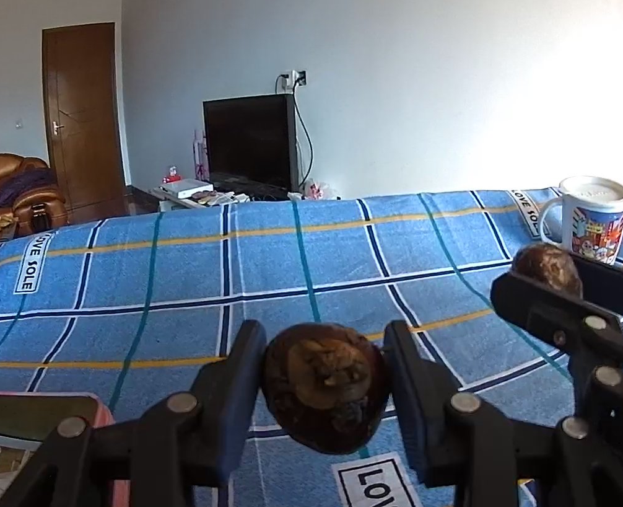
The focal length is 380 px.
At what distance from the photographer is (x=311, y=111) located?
1.67m

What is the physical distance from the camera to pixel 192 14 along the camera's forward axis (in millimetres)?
2211

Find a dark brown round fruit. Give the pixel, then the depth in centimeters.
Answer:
(325, 393), 9.6 centimeters

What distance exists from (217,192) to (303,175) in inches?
22.01

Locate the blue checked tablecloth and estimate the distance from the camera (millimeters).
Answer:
[272,269], 371 millimeters

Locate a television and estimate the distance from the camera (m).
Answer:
(251, 142), 1.781 m

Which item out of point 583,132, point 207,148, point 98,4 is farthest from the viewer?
point 98,4

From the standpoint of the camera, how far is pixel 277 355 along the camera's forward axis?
10.5 cm

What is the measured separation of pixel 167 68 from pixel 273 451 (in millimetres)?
3194

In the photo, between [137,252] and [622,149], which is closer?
[137,252]

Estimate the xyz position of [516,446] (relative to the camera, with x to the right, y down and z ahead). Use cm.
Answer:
(4.4, 4.3, 6.6)

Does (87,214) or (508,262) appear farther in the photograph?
(87,214)

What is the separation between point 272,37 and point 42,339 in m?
1.85

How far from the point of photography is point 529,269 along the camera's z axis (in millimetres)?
129

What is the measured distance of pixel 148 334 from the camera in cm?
30.0

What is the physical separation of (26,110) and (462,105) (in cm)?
408.4

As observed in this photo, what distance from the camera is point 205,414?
77 millimetres

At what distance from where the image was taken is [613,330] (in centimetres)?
8.2

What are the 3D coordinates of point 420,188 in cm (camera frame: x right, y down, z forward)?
(41.2, -24.4, 138.1)

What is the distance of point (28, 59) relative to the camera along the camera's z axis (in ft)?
9.06
